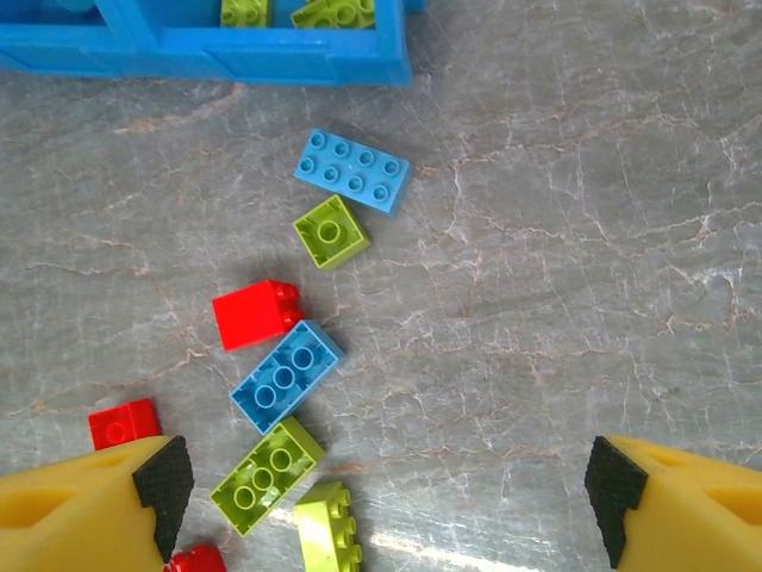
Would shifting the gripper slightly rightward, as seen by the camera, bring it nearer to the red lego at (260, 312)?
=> No.
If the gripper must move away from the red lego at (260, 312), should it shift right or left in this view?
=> Right.
